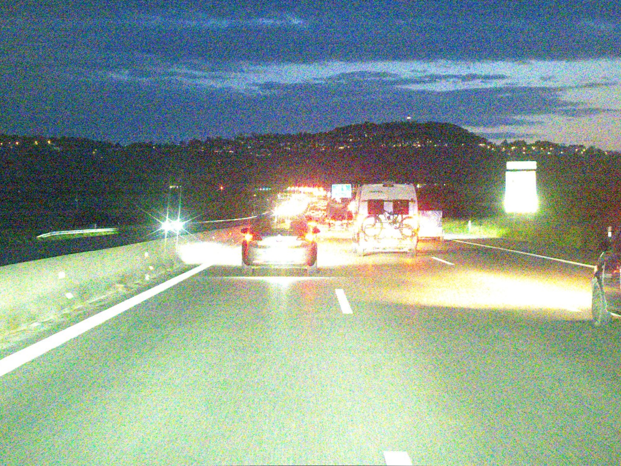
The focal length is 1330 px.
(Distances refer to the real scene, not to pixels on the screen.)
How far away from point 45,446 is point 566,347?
7.99 metres

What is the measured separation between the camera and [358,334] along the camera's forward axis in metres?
16.8

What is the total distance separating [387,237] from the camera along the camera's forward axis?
1668 inches

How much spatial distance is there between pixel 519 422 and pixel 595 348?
18.5ft

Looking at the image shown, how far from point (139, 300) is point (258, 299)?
2066mm

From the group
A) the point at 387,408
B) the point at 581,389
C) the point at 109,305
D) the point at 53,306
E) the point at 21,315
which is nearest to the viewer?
the point at 387,408

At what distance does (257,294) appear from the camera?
79.9 ft

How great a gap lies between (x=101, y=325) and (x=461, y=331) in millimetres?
4824

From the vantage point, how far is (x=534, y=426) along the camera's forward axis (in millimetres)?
9736

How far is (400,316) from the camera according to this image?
65.1ft

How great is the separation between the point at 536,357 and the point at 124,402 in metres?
5.19

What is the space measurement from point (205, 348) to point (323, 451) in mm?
6599

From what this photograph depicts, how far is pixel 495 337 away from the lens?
1656cm

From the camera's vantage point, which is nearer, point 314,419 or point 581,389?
point 314,419

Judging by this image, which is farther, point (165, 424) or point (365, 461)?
point (165, 424)

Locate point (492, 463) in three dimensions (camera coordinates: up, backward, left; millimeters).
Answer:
(-1421, -8274, -1134)

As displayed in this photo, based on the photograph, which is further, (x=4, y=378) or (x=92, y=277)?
(x=92, y=277)

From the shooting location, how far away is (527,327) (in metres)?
17.9

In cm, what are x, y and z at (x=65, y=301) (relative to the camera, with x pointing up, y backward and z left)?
(-98, -1926, 355)

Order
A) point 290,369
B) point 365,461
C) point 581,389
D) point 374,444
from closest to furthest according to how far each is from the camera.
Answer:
point 365,461, point 374,444, point 581,389, point 290,369

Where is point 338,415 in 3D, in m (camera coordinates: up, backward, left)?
(-1.38, -10.16, -0.21)

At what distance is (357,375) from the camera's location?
41.5ft

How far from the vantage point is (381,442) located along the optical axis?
896 centimetres
